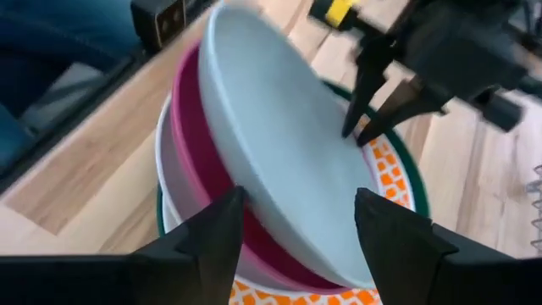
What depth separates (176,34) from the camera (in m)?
0.296

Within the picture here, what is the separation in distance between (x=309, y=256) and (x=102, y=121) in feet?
0.759

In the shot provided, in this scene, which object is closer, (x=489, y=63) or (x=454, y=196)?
(x=489, y=63)

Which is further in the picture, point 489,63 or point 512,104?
point 512,104

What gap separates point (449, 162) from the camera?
353 mm

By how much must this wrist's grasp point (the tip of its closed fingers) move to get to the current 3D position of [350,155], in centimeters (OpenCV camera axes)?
(6.1, -1.7, 15.3)

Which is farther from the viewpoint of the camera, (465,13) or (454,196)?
(454,196)

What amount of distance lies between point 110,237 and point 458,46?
27.5 cm

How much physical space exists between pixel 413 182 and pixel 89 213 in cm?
29.9

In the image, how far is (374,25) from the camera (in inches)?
8.24

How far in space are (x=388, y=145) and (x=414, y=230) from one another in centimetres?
23.2

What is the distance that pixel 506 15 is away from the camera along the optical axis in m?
0.169

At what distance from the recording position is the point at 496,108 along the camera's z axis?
0.204 m

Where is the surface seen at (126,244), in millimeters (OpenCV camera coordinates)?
(-121, 73, 222)

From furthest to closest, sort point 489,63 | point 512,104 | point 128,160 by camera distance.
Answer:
point 128,160 → point 512,104 → point 489,63

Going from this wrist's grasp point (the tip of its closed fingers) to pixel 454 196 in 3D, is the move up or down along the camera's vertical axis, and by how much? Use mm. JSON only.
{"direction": "down", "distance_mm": 33}

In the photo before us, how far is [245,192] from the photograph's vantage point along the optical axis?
109mm

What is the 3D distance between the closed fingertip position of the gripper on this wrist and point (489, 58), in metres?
0.133

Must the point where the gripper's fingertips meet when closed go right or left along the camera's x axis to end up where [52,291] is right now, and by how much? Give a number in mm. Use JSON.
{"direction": "left", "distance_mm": 40}

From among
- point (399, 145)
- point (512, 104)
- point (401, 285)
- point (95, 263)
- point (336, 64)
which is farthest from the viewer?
point (336, 64)

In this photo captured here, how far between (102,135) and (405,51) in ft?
0.867

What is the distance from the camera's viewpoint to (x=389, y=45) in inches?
8.14

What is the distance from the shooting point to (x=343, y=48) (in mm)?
379

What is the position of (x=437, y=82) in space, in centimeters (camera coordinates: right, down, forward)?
(9.9, -4.4, 16.6)

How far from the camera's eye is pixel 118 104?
26.1 centimetres

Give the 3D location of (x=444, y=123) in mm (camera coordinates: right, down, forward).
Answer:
(234, -43, 377)

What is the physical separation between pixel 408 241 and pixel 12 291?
7.6 centimetres
